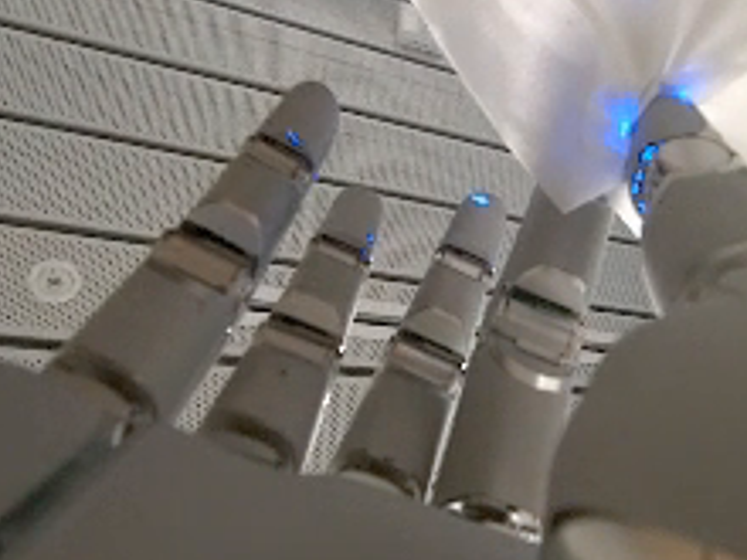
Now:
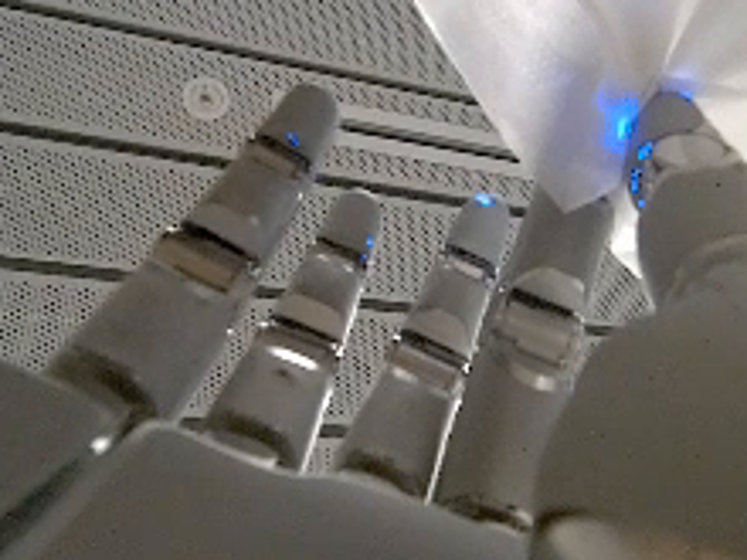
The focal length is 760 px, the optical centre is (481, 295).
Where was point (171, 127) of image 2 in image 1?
[14, 313]
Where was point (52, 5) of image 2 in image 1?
out of view
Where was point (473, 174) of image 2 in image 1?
hidden
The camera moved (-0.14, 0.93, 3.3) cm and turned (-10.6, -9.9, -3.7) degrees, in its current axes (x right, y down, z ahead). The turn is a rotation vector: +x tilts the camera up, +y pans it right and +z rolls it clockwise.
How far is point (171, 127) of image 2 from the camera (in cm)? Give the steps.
Same point in image 1: (14, 313)
Lens distortion: small, but non-square pixels can throw off triangulation
Depth by eye ≈ 122.4 cm
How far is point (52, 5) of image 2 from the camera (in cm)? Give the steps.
Same point in image 1: out of view, so can't triangulate
Depth by eye ≈ 121.8 cm
